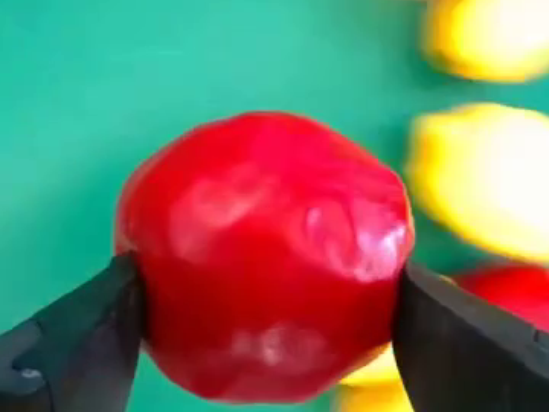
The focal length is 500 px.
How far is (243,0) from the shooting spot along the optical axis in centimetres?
23.5

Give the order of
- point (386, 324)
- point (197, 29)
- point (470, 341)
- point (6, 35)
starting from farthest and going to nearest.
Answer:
point (197, 29) > point (6, 35) > point (386, 324) > point (470, 341)

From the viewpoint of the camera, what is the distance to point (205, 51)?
9.08 inches

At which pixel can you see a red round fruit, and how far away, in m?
[264,254], 0.086 m

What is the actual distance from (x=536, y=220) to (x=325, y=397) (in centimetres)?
13.4

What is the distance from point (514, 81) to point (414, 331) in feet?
0.801

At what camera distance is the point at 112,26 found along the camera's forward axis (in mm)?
215

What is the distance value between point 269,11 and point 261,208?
0.179m

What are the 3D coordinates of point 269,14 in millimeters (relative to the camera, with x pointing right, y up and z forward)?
(-3, 93, 240)

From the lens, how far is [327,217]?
89mm

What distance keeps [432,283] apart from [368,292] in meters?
0.013

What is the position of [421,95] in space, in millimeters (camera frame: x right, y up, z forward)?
(77, 59, 271)

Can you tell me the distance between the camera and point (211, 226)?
0.286ft

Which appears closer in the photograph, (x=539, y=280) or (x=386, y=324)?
(x=386, y=324)

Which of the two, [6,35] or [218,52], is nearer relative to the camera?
[6,35]

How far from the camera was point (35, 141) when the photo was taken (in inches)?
8.20

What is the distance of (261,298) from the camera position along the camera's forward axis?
0.087m

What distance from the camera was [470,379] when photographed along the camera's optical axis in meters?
0.077
